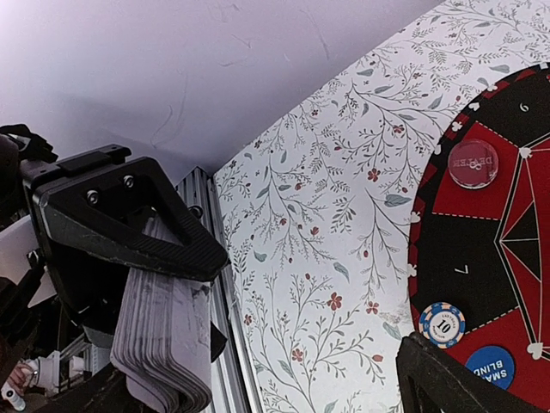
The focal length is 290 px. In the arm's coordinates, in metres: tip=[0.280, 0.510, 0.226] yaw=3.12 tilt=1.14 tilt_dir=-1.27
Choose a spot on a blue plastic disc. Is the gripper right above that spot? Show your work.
Blue plastic disc: at (491, 361)
Spot straight below the gripper: (404, 359)
Gap right in the picture ≈ 0.083 m
Gap up in the picture ≈ -0.022 m
Picture right, in the arm's axes = (cos(yaw), sin(yaw)) = (cos(3.12), sin(3.12)) = (-1.000, 0.022)
Picture up, in the arm's axes = (-sin(yaw), cos(yaw)) = (-0.022, -1.000)
Move = gap right × picture right + gap up × picture up = 0.083 × (-1.000, 0.022) + (-0.022) × (-0.022, -1.000) = (-0.083, 0.024) m
New position = tip + move = (0.280, 0.510) + (-0.083, 0.024) = (0.197, 0.534) m
Distance to move = √((-0.083)² + 0.024²) = 0.086 m
Lined up (within 0.02 m)? 0.086 ≥ 0.02, so no
